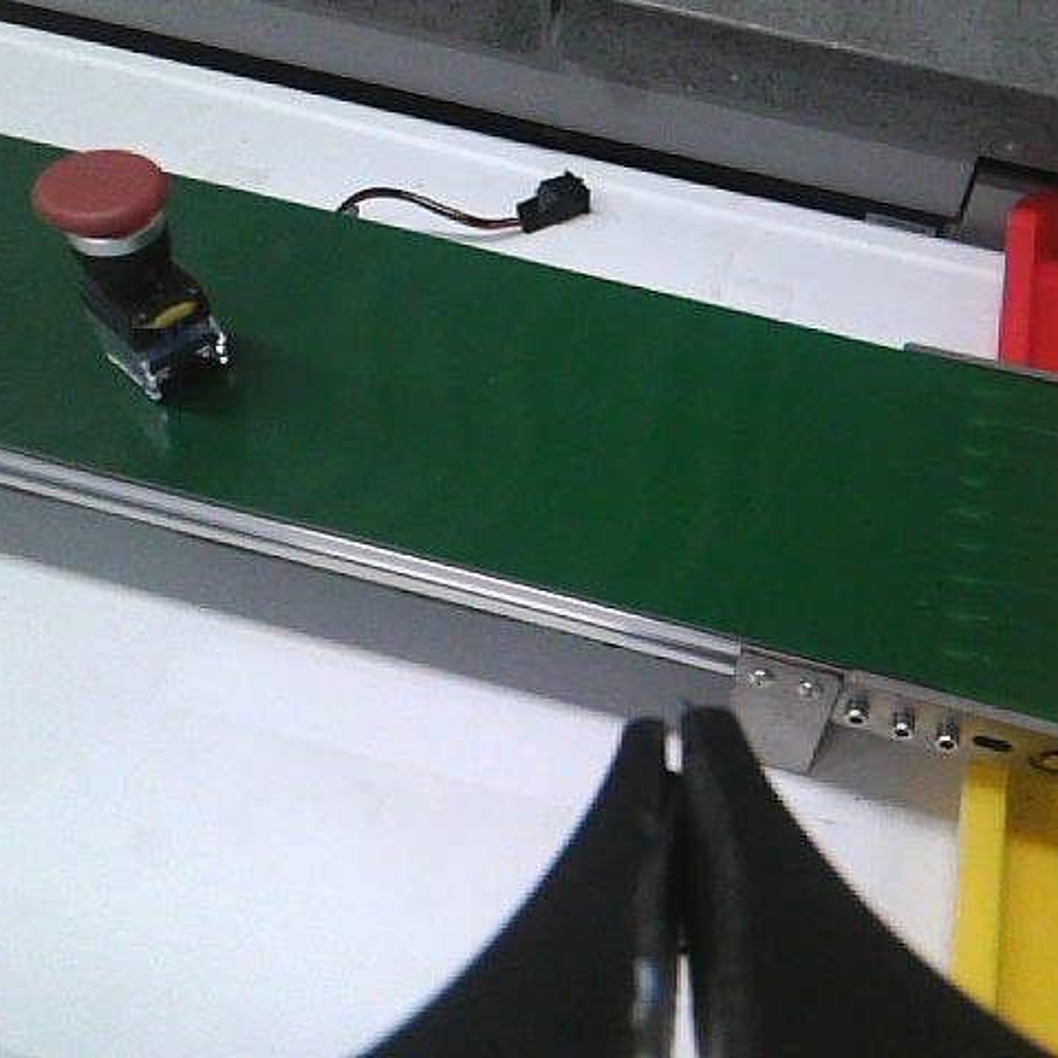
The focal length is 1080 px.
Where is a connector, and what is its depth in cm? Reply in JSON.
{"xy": [560, 197], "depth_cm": 56.3}
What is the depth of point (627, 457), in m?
0.380
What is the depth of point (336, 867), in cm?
35.5
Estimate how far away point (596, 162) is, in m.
0.603
